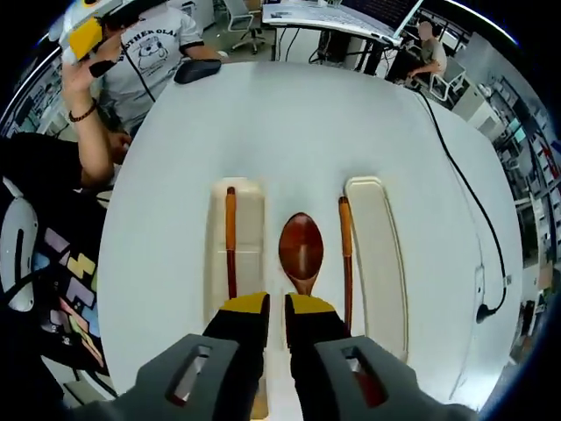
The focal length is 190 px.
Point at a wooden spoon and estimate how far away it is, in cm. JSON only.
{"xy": [301, 245], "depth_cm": 15.4}
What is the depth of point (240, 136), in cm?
21.4
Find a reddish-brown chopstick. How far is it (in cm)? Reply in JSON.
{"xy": [230, 195], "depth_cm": 17.4}
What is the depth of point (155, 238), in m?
0.164
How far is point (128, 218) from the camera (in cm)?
16.8
